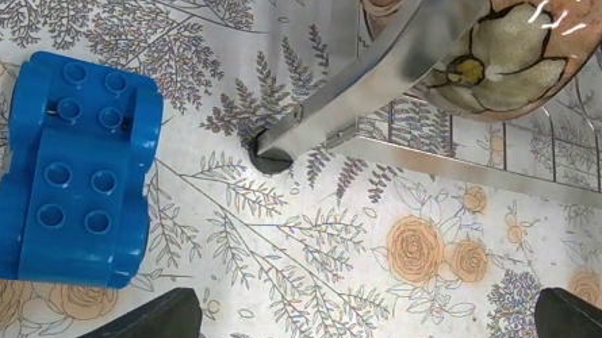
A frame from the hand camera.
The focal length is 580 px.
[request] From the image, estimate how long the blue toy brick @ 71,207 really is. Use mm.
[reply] I'd guess 93 millimetres.
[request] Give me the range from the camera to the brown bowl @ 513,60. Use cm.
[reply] 22.2 centimetres, roughly.
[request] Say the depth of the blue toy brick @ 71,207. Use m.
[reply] It's about 0.220 metres away.
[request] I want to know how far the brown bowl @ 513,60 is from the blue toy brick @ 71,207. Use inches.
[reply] Straight line: 7.0 inches.
